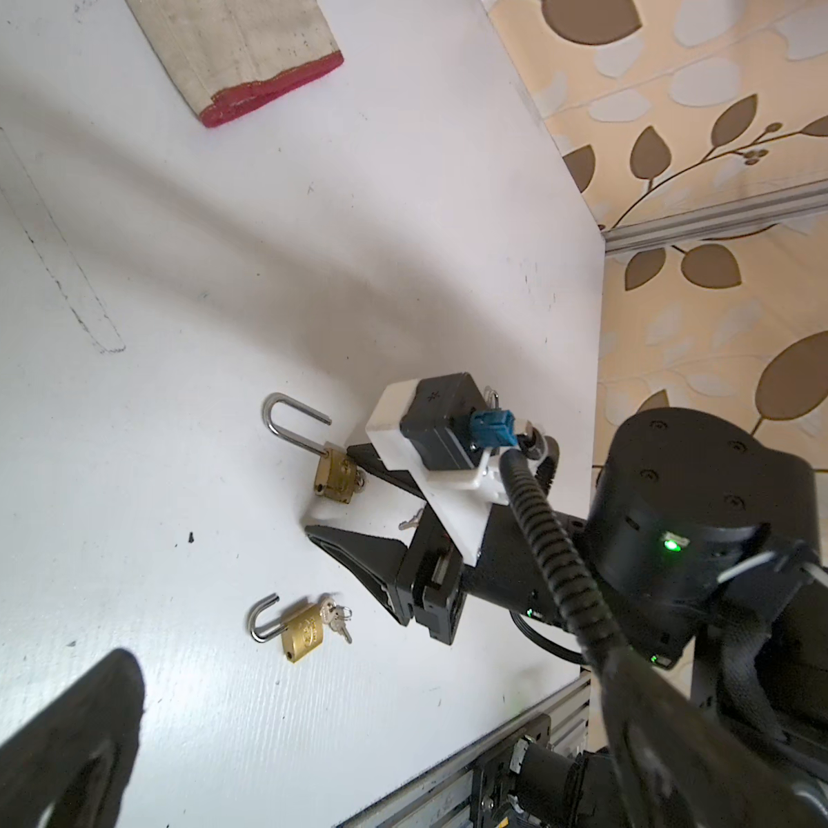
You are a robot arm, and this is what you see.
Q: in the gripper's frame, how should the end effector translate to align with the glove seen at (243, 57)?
left: 0.068m / up: 0.138m
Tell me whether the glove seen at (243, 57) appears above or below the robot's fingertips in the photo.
above
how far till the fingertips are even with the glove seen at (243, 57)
about 0.247m
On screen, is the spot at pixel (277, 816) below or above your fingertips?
below
